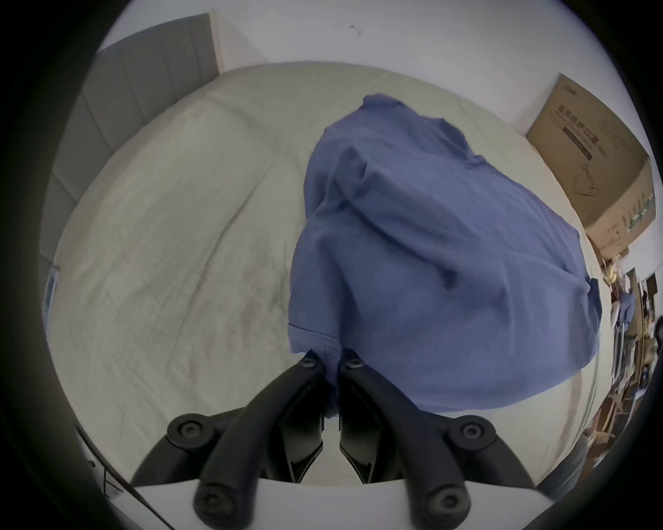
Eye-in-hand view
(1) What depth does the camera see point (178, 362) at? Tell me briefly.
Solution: The range from the camera to point (178, 362) is 10.5 cm.
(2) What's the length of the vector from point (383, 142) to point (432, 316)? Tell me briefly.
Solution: As the crow flies, point (383, 142) to point (432, 316) is 19.2 cm.
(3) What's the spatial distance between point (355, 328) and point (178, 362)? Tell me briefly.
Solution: A string stretched from point (355, 328) to point (178, 362) would measure 13.7 cm.
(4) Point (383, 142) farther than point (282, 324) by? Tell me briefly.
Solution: Relative to point (282, 324), point (383, 142) is further back by 6.8 cm.
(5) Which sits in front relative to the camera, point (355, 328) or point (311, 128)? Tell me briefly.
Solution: Between point (355, 328) and point (311, 128), the one more in the foreground is point (355, 328).
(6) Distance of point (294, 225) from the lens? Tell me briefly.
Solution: Along the camera's viewing axis, point (294, 225) is 15.5 cm out.
